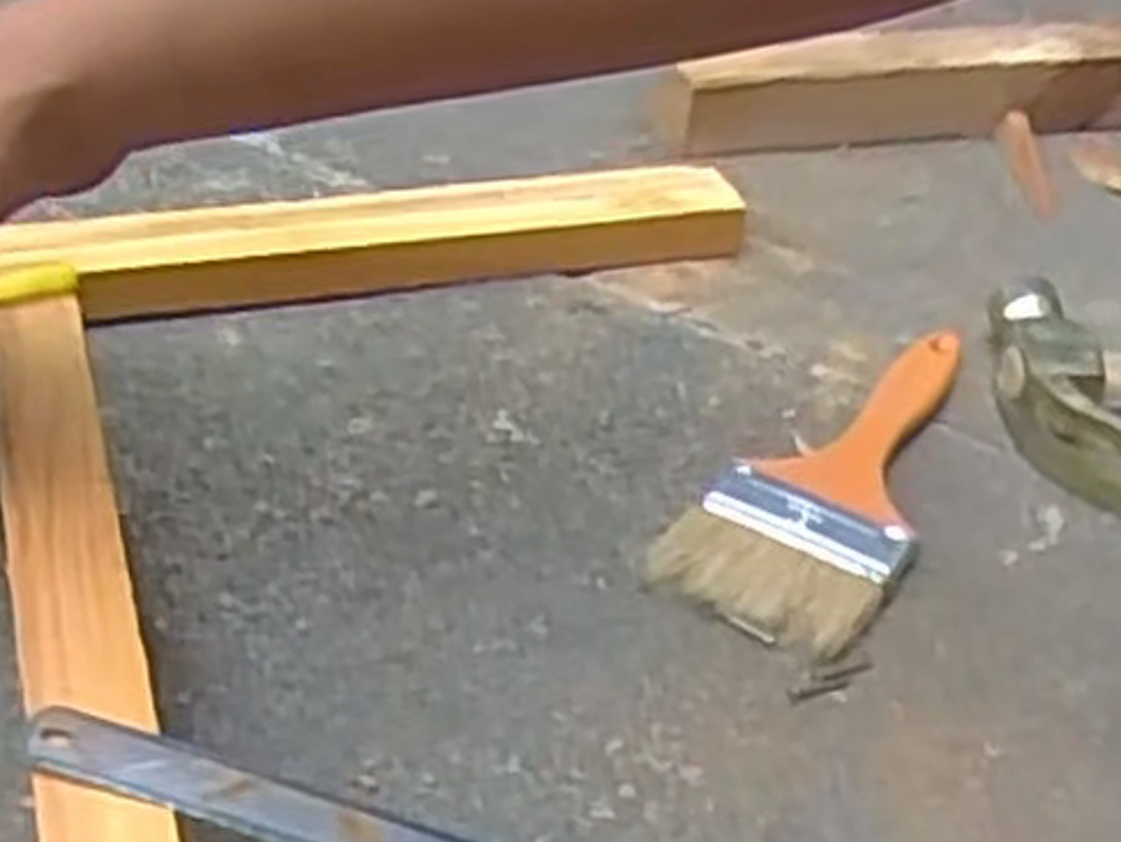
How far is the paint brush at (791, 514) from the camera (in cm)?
57.6
